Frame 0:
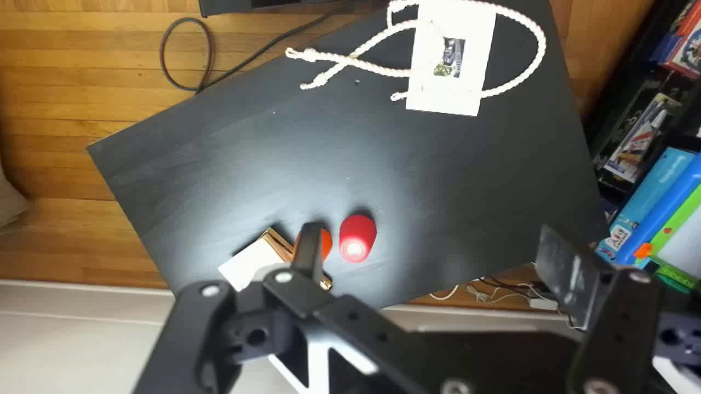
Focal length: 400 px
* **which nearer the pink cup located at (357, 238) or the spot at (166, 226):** The pink cup located at (357, 238)
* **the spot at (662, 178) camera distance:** 34.2 inches
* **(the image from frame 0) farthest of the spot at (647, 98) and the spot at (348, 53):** The spot at (647, 98)
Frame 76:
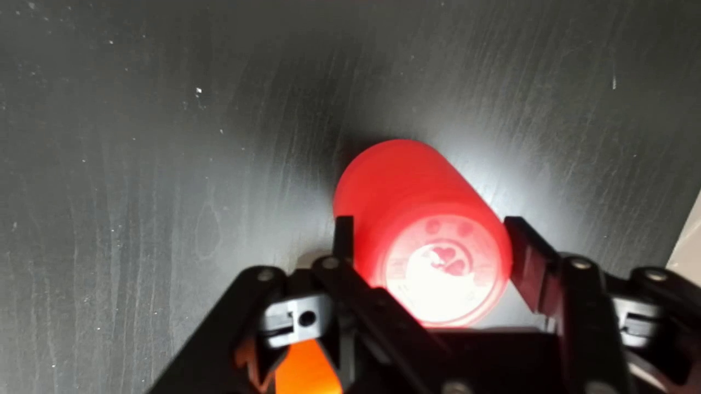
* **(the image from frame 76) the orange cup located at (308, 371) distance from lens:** 6.9 inches
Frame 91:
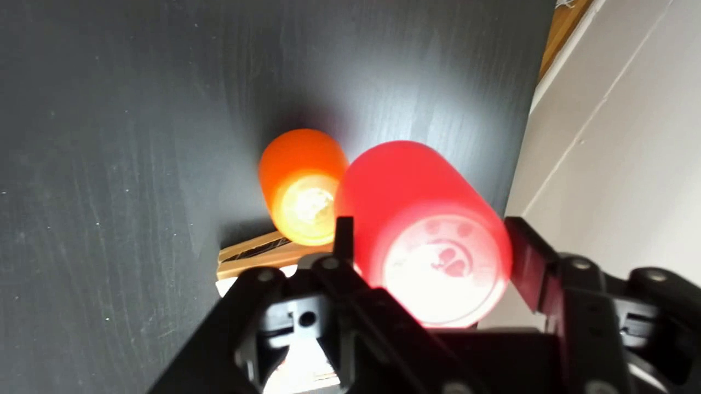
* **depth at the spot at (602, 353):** 3.1 inches
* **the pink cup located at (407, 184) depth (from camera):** 6.4 inches
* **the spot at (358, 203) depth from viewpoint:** 6.8 inches
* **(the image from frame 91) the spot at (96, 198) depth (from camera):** 12.2 inches
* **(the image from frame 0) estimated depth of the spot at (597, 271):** 4.9 inches
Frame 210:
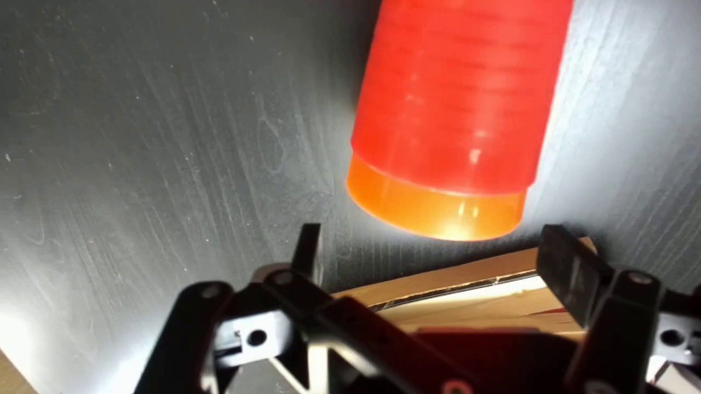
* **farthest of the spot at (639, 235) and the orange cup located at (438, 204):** The spot at (639, 235)
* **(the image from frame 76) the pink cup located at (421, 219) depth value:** 5.6 inches
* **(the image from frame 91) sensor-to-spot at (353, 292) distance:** 4.0 inches
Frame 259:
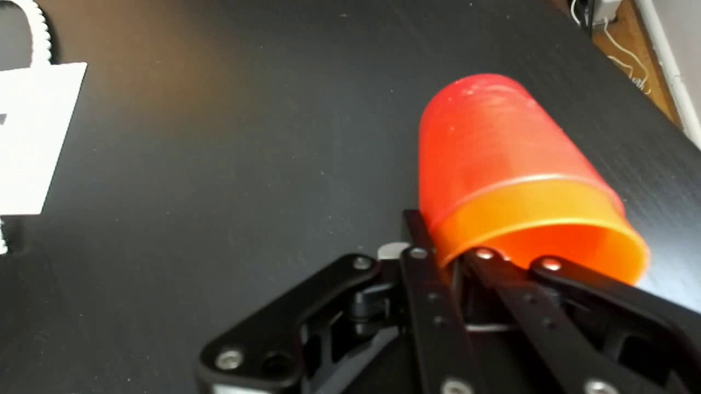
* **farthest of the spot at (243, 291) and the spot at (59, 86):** The spot at (59, 86)
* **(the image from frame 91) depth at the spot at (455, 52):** 12.9 inches
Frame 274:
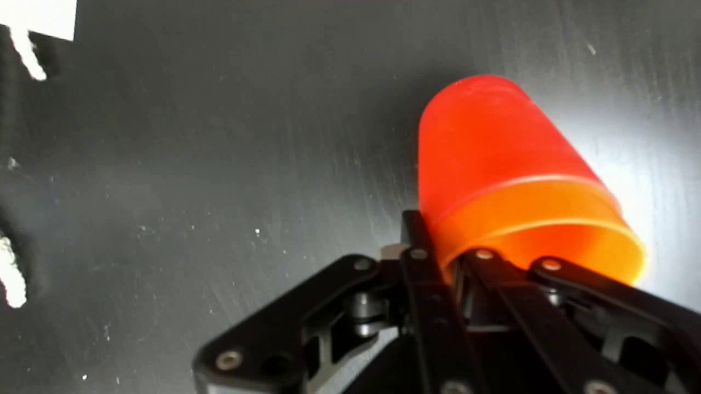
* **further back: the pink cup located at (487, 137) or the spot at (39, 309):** The spot at (39, 309)
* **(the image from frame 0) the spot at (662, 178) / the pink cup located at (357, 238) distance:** 26.9 inches
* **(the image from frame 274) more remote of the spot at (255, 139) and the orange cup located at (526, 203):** The spot at (255, 139)
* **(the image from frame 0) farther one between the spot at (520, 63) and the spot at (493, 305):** The spot at (493, 305)
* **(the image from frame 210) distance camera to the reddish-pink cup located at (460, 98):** 5.0 inches
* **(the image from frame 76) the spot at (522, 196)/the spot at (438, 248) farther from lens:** The spot at (522, 196)
